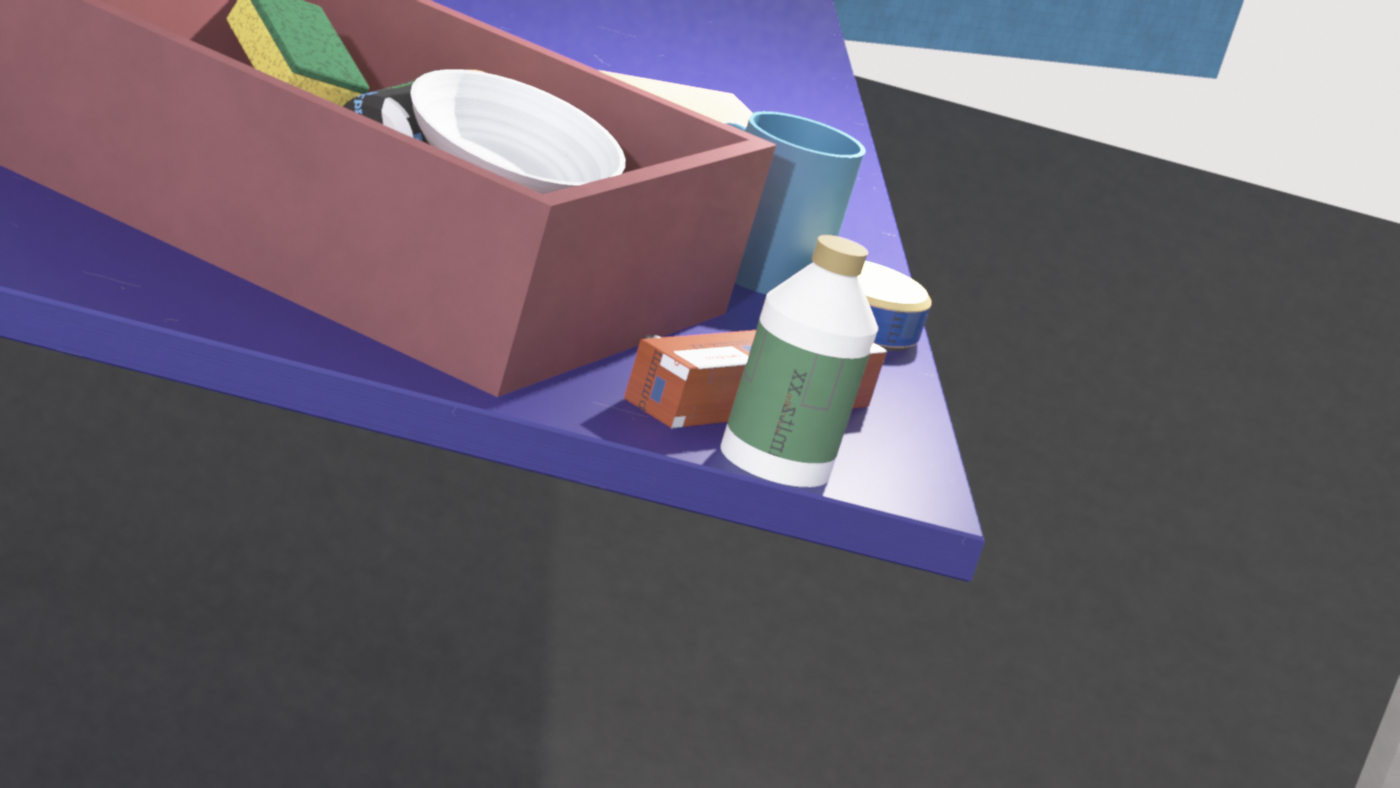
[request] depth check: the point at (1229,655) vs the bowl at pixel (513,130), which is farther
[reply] the point at (1229,655)
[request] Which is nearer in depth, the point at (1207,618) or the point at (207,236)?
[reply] the point at (207,236)
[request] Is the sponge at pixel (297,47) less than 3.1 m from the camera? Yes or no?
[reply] yes
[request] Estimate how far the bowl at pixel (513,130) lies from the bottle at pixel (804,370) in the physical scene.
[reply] around 0.32 m
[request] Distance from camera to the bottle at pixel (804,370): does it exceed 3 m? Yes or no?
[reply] no
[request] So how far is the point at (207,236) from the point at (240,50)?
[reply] around 0.32 m
